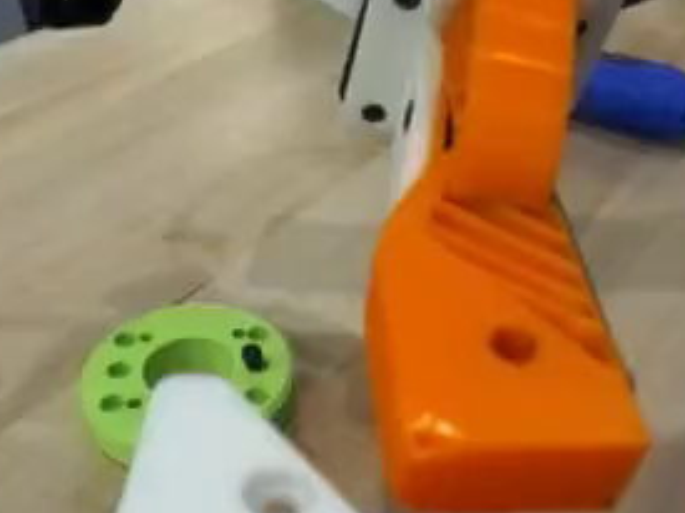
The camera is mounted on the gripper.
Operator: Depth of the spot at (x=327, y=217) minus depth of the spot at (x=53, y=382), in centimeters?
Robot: 10.3 centimetres
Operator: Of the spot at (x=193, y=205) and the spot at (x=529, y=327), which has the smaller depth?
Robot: the spot at (x=529, y=327)
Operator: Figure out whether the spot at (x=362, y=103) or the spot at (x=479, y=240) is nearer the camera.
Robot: the spot at (x=479, y=240)
